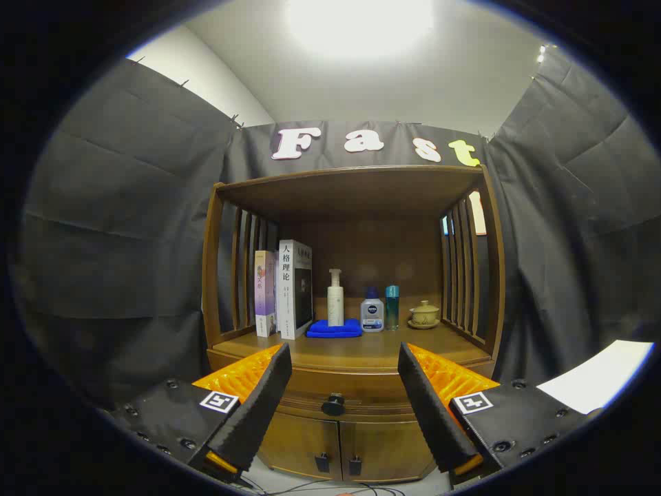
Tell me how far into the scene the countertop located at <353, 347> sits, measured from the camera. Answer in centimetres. 42.9 cm.
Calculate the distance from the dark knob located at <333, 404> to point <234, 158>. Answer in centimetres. 142.2 cm.
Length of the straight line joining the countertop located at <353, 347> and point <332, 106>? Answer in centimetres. 297.1 cm.
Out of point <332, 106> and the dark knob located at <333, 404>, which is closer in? The dark knob located at <333, 404>.
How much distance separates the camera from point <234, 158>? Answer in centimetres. 119.4 cm.
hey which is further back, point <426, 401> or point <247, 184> Point <247, 184>.
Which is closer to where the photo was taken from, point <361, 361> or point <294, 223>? Point <361, 361>.
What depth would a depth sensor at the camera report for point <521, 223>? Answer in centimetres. 87.4 cm.
